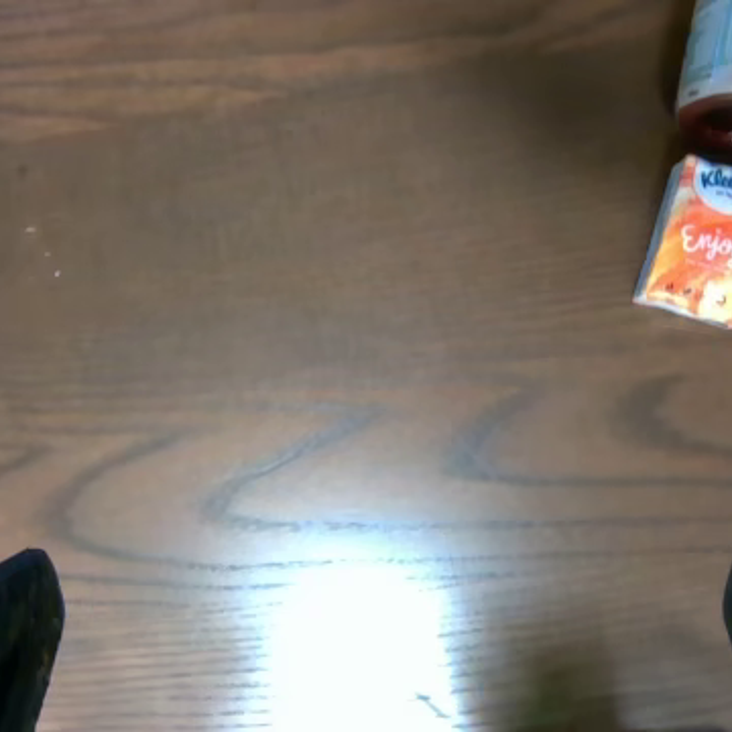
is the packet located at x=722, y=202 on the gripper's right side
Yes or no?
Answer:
yes
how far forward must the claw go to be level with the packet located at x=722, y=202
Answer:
243 millimetres
